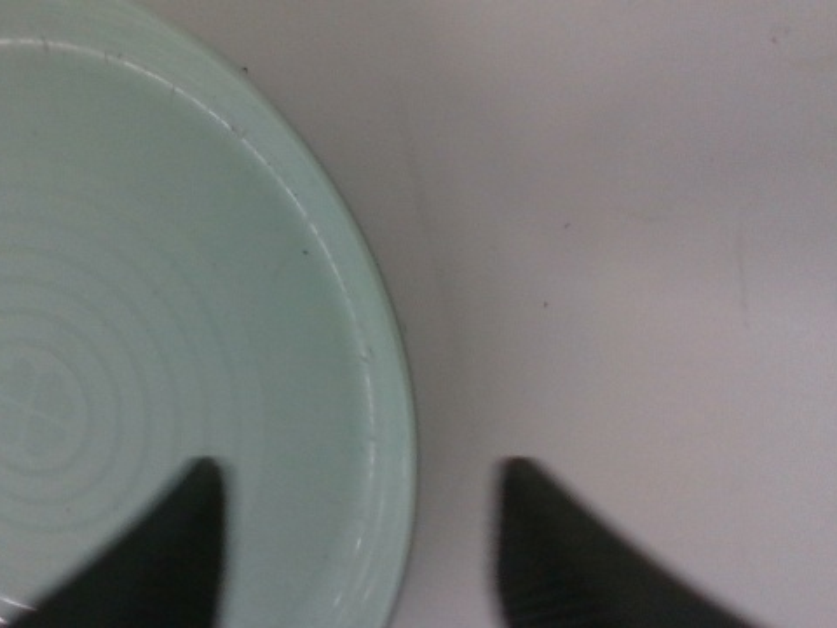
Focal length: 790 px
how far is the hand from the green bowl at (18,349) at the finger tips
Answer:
0.104 m.
